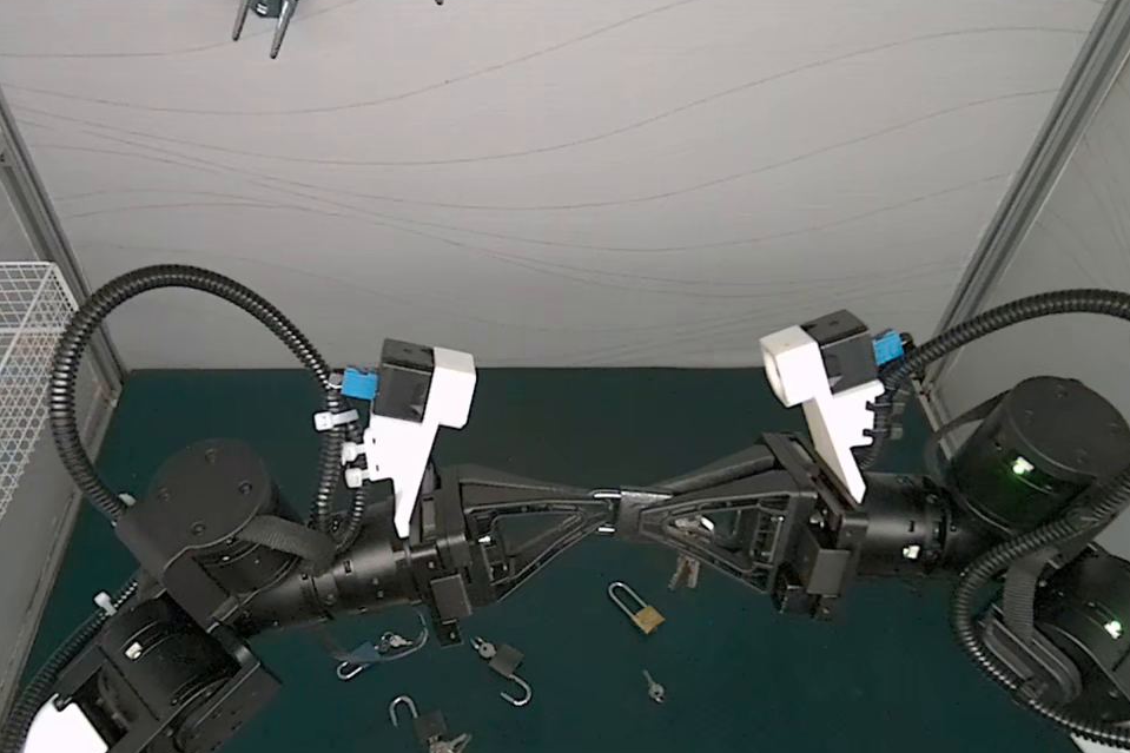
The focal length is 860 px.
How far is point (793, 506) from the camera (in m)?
0.43
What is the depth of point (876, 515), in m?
0.45
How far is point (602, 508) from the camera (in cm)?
45.9
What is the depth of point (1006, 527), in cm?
42.4
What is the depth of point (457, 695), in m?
0.92
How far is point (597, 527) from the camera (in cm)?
46.3
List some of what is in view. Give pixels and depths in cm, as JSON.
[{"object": "black padlock open shackle", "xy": [508, 658], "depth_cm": 95.0}, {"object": "brass padlock", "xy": [647, 619], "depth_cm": 98.0}, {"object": "black padlock with keys", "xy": [449, 747], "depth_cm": 88.5}]
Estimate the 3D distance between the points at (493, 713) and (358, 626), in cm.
50.3
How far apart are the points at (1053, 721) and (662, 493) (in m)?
0.21
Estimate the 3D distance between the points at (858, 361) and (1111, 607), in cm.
17.7
